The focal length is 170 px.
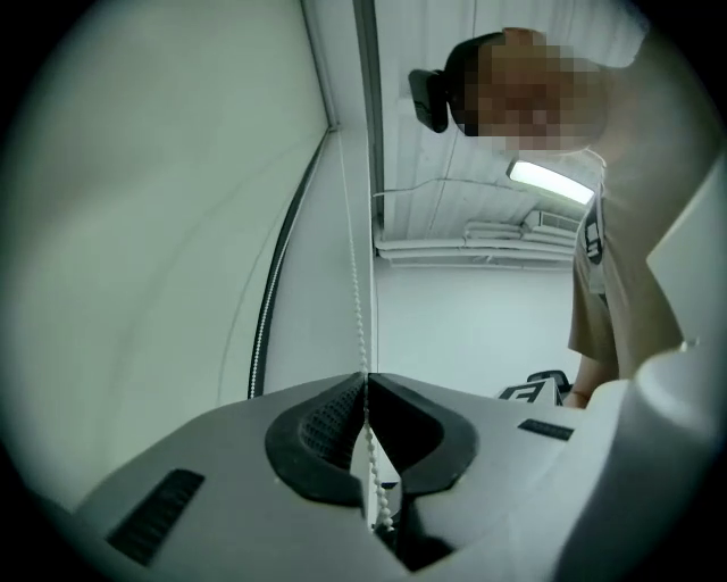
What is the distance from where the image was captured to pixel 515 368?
1.57m

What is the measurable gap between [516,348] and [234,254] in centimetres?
264.7

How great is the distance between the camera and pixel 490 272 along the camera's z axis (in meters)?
2.05

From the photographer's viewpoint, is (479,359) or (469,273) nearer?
(479,359)

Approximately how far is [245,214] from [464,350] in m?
2.14

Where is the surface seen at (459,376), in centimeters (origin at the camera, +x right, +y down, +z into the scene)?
(103.5, 93.4, 161.2)

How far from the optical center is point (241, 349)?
29.6 centimetres

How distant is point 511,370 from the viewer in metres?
1.57

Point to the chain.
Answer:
(354,273)

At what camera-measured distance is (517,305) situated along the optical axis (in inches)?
72.74

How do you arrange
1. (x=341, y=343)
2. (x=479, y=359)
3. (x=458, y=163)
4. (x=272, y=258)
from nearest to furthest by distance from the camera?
1. (x=341, y=343)
2. (x=272, y=258)
3. (x=458, y=163)
4. (x=479, y=359)

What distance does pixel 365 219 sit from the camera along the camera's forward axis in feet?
1.51

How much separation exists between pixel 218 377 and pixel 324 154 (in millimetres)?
896

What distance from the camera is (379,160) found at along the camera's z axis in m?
1.25

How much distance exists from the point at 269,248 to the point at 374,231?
1516mm

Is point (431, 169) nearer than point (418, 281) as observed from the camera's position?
Yes

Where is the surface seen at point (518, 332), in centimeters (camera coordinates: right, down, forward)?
(196.0, 53.1, 171.8)

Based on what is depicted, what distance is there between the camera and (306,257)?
434 millimetres
